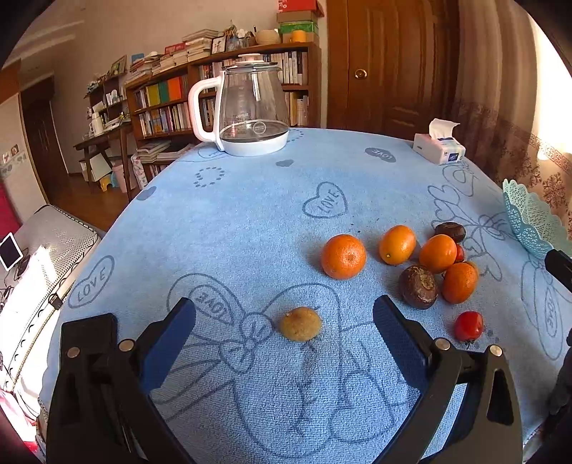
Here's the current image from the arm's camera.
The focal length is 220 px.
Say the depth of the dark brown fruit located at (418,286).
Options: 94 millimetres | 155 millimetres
155 millimetres
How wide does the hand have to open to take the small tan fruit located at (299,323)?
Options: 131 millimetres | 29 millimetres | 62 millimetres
29 millimetres
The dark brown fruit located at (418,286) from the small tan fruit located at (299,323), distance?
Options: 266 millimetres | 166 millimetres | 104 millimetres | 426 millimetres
104 millimetres
